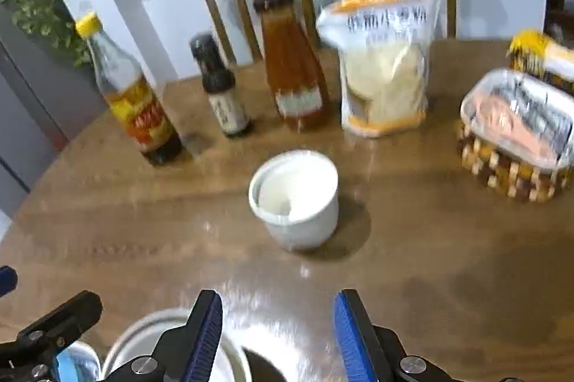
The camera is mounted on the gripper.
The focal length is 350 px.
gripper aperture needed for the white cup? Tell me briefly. About 8cm.
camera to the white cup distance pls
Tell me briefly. Approximately 36cm.
